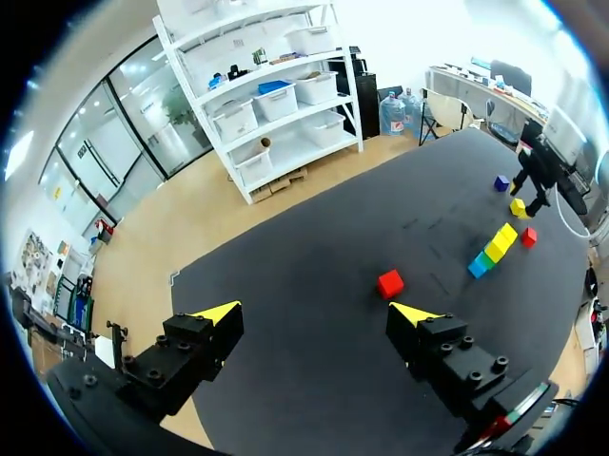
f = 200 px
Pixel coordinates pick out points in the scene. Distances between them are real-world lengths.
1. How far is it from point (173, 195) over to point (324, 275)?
98.8 in.
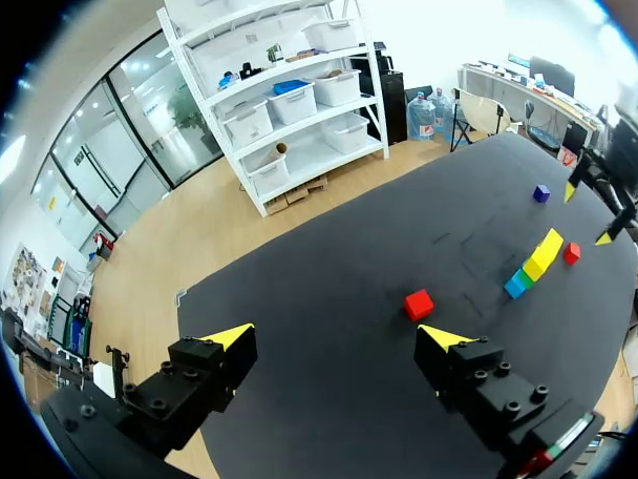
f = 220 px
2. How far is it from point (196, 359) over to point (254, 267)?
14.2 in.
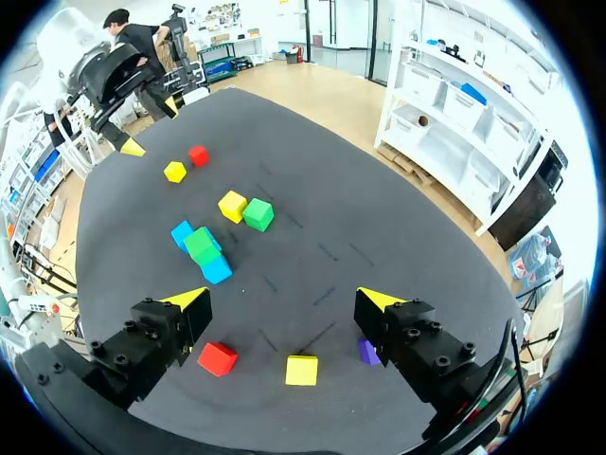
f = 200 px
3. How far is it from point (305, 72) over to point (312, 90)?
38.6 in.
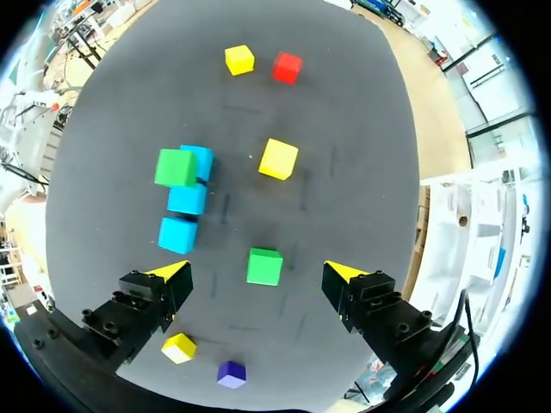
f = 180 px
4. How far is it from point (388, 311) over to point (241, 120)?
8.7 in.
